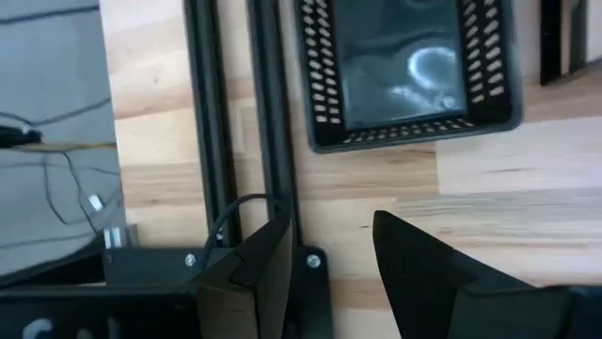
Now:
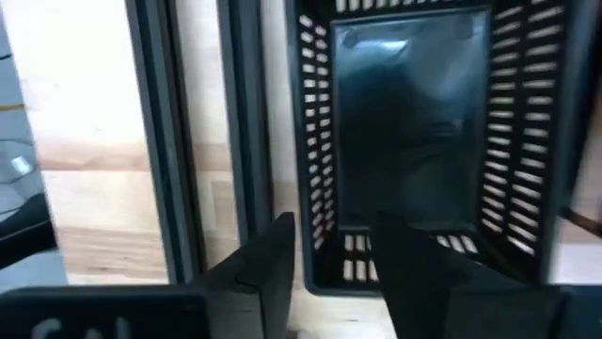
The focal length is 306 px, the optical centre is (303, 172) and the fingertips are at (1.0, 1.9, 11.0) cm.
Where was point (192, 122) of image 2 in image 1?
[225, 60]
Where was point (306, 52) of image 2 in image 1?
out of view
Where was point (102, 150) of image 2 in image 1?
[158, 95]
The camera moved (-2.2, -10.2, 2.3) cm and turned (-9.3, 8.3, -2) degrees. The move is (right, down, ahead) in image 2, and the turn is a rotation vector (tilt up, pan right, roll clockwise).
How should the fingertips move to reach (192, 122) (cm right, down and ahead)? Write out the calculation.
In image 1: (225, 60)
Lens distortion: small
Without the rotation = (225, 60) rotated by (9.3, -8.3, 2) degrees = (172, -12)
Shift in y = -12 - 122 = -134 px
Pixels from centre = -12 - 172 = -184 px
Depth = (focal length · move down - pixels from centre · move ahead) / shift = (306 · (-10.2) - (-184) · 2.3) / (-134) = (-3121.2 - (-423.2)) / (-134) = -2698 / (-134) = 20.1 cm
Right of the camera = (x - centre x) · depth / focal length = (192 - 303) · 20.1 / 306 = -7.3 cm
Down from the camera = (y - centre y) · depth / focal length = (122 - 172) · 20.1 / 306 = -3.3 cm
From the fingertips = (right, down, depth) - fingertips = (-7.3, -3.3, 20.1) - (1.0, 1.9, 11.0) = (-8.3, -5.2, 9.1) cm
Between the fingers? no
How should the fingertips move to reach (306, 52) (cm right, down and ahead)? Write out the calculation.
In image 1: out of view, so can't triangulate
Estimated depth ≈ 14.7 cm
Right of the camera = (x - centre x) · depth / focal length = (306 - 303) · 14.7 / 306 = 0.1 cm
Down from the camera = (y - centre y) · depth / focal length = (52 - 172) · 14.7 / 306 = -5.8 cm
From the fingertips = (right, down, depth) - fingertips = (0.1, -5.8, 14.7) - (1.0, 1.9, 11.0) = (-0.9, -7.7, 3.7) cm
Between the fingers? no
